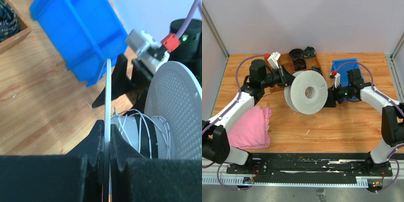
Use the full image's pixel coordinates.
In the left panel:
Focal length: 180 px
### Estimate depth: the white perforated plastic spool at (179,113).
Around 0.145m.

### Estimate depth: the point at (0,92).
Around 0.336m.

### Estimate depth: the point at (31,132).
Around 0.355m.

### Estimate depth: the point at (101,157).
Around 0.079m.

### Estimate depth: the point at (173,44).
Around 0.277m.

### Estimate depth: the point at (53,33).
Around 0.429m.

